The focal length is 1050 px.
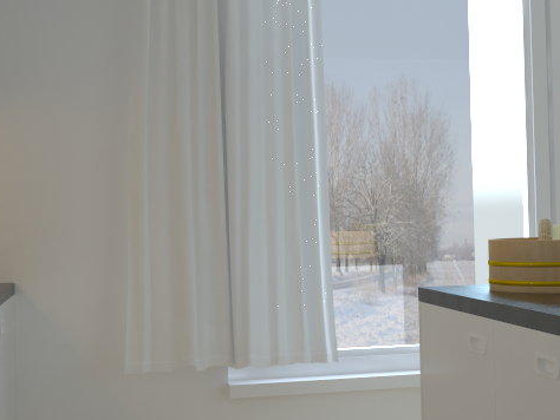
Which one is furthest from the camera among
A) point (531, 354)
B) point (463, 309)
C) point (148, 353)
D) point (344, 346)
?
point (344, 346)

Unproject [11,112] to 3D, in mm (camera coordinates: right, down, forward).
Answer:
(-965, -353, 3853)

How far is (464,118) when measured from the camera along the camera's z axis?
4232 mm

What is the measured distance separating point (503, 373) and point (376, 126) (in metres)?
1.93

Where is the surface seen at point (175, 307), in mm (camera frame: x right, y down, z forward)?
(-377, 353, 3857)

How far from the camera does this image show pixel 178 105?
3.87 metres

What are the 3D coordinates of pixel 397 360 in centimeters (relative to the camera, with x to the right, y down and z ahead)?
(47, 60, 414)

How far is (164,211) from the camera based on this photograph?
387 centimetres

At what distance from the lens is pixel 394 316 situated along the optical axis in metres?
4.17

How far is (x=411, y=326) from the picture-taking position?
4.19 meters

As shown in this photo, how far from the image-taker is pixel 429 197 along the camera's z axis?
420cm

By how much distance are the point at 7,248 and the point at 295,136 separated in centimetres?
112

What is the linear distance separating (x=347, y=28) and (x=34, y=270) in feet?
4.98

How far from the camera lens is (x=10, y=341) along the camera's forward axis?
3.65 metres

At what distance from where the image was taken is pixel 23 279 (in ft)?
12.6

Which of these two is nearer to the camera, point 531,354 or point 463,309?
point 531,354

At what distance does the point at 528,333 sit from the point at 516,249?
52 centimetres

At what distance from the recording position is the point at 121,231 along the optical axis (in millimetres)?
3911

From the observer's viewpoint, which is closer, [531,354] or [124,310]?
[531,354]

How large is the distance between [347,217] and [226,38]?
854 mm

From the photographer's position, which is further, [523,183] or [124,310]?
[523,183]

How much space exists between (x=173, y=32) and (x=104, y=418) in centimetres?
144

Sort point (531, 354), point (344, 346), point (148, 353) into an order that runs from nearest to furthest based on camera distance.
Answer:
point (531, 354) → point (148, 353) → point (344, 346)
